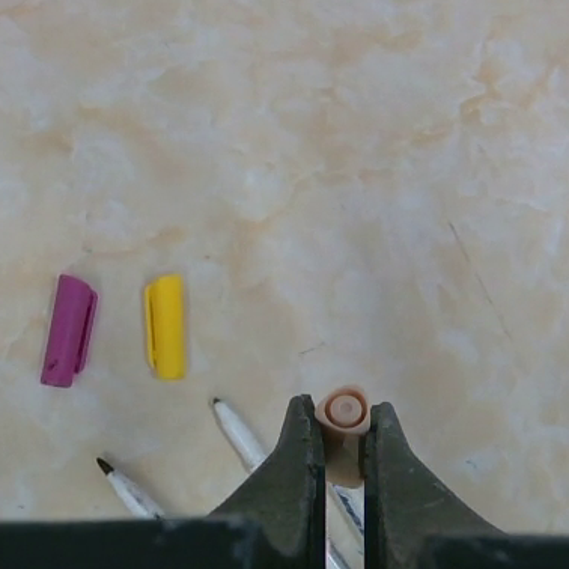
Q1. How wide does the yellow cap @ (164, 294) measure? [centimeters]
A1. 1.5 centimetres

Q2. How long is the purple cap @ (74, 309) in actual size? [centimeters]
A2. 4.0 centimetres

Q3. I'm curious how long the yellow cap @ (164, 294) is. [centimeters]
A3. 4.1 centimetres

